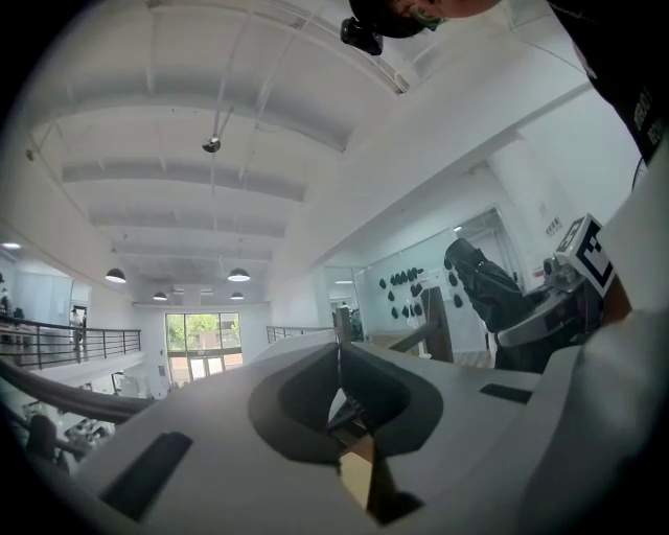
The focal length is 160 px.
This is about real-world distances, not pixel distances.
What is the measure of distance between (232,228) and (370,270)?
369.3 cm

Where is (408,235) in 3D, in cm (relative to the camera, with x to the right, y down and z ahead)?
(152.3, -64.6, 311.4)

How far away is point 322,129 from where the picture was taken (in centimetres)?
183.5

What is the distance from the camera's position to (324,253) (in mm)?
2473

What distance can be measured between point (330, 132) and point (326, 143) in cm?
21.9

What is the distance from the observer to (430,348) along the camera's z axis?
94.8cm

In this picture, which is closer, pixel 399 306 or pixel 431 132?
pixel 431 132

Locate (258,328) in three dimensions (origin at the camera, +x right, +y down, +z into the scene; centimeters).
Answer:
(-308.0, 250.5, 572.8)

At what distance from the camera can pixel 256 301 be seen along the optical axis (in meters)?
5.781

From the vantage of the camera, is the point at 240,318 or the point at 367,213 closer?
the point at 367,213

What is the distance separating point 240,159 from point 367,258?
3463 mm

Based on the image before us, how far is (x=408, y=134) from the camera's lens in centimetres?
123.9

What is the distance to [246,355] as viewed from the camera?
5239 mm

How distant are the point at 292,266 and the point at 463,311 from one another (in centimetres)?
366.4

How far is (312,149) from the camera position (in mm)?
2130

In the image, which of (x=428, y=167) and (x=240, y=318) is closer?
(x=428, y=167)

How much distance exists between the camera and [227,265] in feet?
15.748
